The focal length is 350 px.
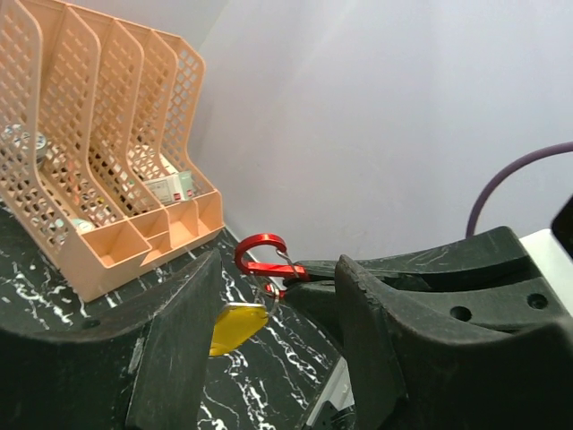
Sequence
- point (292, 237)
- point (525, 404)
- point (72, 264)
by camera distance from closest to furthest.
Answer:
point (525, 404) → point (72, 264) → point (292, 237)

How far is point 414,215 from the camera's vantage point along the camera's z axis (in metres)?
0.68

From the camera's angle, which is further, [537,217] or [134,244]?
[537,217]

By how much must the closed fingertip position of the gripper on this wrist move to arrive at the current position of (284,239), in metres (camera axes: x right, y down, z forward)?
(0.012, 0.033, 0.675)

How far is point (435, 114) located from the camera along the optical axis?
626mm

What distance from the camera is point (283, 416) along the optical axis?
58.3 cm

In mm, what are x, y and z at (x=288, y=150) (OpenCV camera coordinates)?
(19, -148, 772)

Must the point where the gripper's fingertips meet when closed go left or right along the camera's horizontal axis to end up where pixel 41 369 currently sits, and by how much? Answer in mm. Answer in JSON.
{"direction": "left", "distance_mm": 28}

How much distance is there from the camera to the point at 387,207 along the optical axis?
0.70m

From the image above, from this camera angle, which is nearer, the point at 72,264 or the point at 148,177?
the point at 72,264

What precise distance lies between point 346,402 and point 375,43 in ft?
2.28

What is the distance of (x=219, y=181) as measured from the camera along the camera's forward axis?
2.865 ft

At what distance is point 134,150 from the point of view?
2.352ft

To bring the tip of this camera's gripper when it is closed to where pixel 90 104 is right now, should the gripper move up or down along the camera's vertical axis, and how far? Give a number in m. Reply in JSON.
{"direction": "up", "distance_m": 0.187}

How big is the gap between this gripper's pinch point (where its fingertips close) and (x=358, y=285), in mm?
51

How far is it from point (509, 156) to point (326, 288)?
0.58m

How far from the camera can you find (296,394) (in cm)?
63.0

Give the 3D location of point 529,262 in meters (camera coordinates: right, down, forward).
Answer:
(0.123, 0.022, 0.170)

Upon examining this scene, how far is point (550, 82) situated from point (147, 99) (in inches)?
27.26

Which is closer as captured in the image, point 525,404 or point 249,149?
point 525,404

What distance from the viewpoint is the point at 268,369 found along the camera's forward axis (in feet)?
2.06

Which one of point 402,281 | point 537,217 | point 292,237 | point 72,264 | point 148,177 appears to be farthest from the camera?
point 292,237

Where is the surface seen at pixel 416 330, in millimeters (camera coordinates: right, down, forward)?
(28, 23, 71)

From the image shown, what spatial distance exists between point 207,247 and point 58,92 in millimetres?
381

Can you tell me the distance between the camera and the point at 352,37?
2.182 ft

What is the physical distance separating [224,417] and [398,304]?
52.2 centimetres

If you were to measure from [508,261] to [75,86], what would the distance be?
591 millimetres
